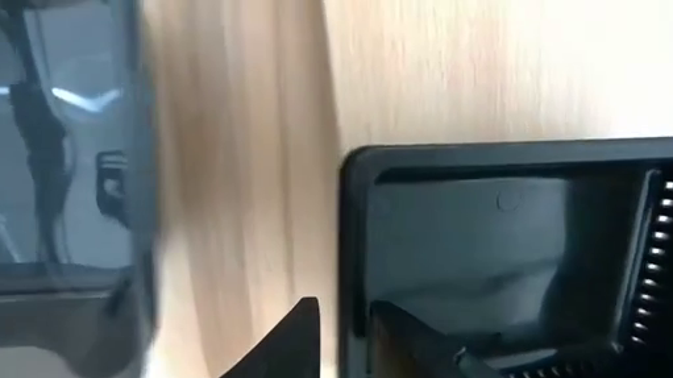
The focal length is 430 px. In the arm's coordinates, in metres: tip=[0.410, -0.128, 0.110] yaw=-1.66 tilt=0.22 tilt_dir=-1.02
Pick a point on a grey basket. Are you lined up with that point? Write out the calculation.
Grey basket: pixel (8, 157)
Spot straight below the gripper: (288, 222)
Error right in the picture: about -0.119 m
Error up in the picture: about 0.037 m
Picture right, in the arm's axes = (cos(yaw), sin(yaw)) = (cos(-1.66), sin(-1.66)) = (-0.089, -0.996)
Picture up, in the arm's axes = (-sin(yaw), cos(yaw)) = (0.996, -0.089)
Move = error right * picture right + error up * picture up = -0.119 * (-0.089, -0.996) + 0.037 * (0.996, -0.089) = (0.047, 0.115) m
New position = tip + move = (0.410, -0.128) + (0.047, 0.115) = (0.457, -0.013) m
Distance to move = sqrt(0.047^2 + 0.115^2) = 0.124 m
Lined up (within 0.02 m)? 0.124 >= 0.02, so no
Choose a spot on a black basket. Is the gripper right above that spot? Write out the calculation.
Black basket: pixel (522, 264)
Spot straight below the gripper: (288, 222)
Error right in the picture: about 0.107 m
Error up in the picture: about -0.015 m
Picture right, in the arm's axes = (cos(yaw), sin(yaw)) = (cos(-1.66), sin(-1.66)) = (-0.089, -0.996)
Picture up, in the arm's axes = (-sin(yaw), cos(yaw)) = (0.996, -0.089)
Move = error right * picture right + error up * picture up = 0.107 * (-0.089, -0.996) + (-0.015) * (0.996, -0.089) = (-0.024, -0.105) m
New position = tip + move = (0.410, -0.128) + (-0.024, -0.105) = (0.386, -0.233) m
Distance to move = sqrt((-0.024)^2 + (-0.105)^2) = 0.108 m
Lined up (within 0.02 m)? 0.108 >= 0.02, so no
